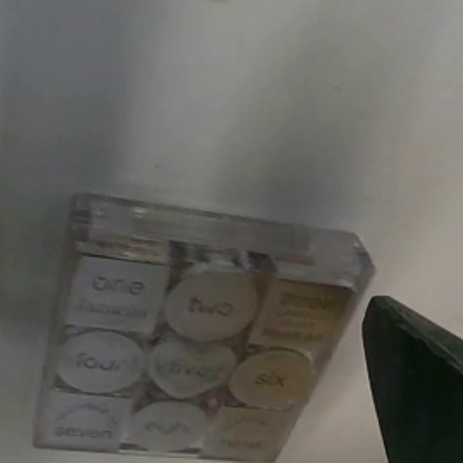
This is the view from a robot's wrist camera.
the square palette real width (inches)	2.4
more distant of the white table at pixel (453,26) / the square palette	square palette
